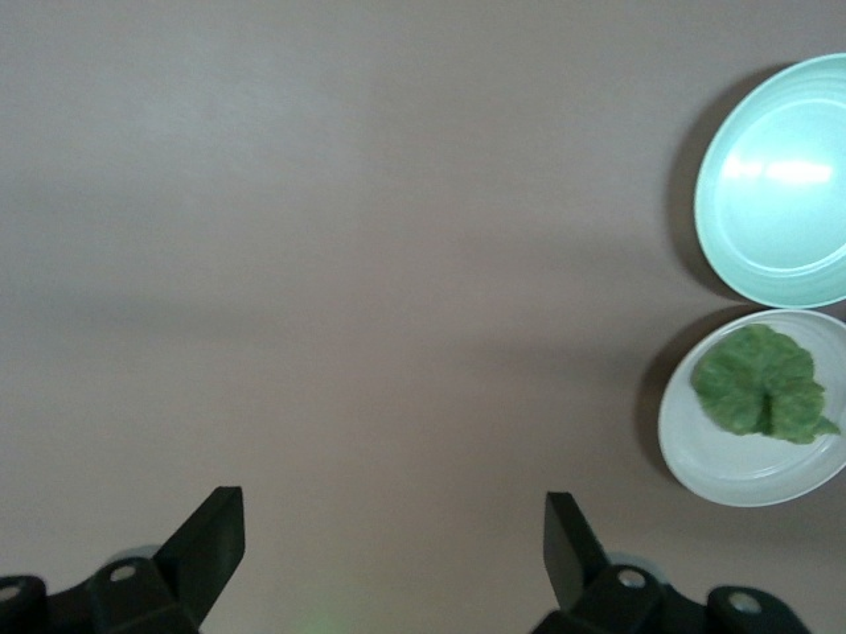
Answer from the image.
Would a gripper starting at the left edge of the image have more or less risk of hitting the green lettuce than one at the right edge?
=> Less
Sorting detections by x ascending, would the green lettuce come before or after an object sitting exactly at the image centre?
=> After
